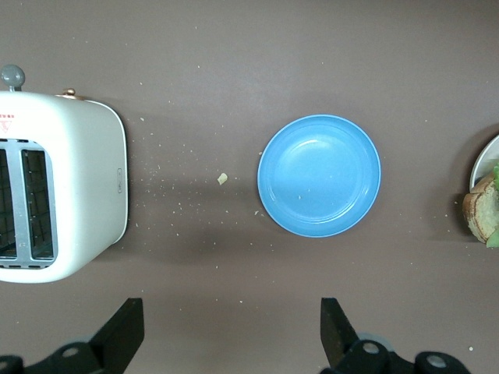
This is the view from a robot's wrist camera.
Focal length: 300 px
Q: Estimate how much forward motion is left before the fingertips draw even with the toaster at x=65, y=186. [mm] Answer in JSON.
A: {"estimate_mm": 174}
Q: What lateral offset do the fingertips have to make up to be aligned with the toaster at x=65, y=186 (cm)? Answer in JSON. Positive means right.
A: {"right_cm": -19.8}
